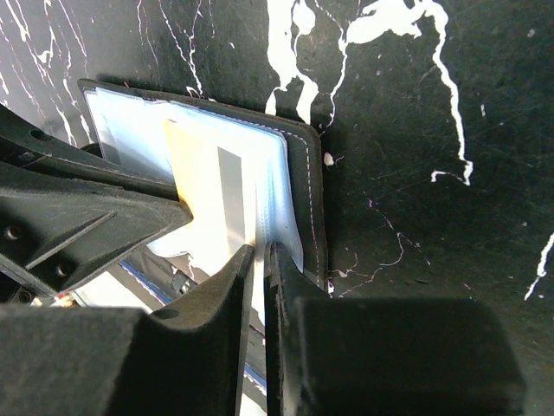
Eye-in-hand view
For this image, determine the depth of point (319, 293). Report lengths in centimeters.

9.2 cm or so.

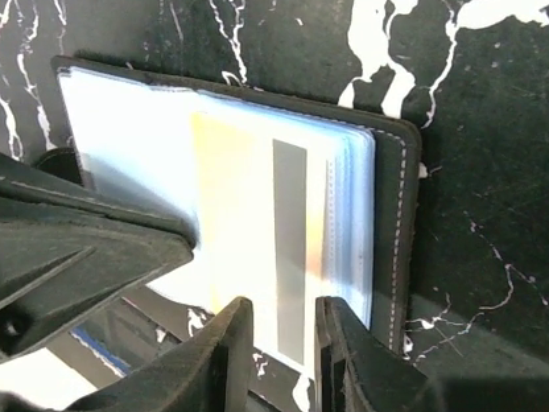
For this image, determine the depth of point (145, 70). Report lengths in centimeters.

19.1 cm or so.

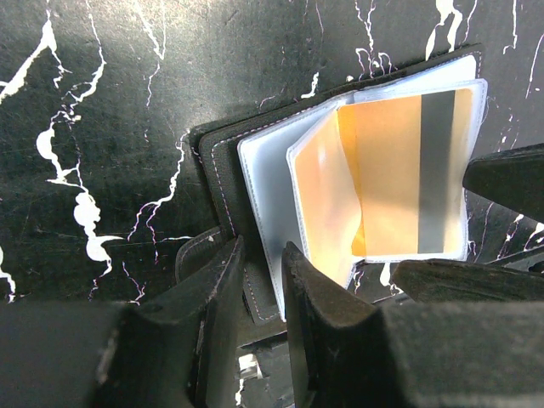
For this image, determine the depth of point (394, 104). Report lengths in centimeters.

14.3 cm or so.

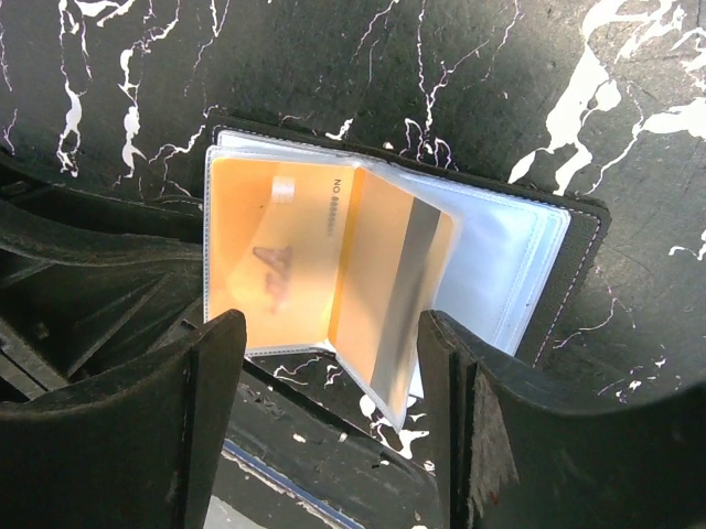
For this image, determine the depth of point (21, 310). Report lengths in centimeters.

12.4 cm or so.

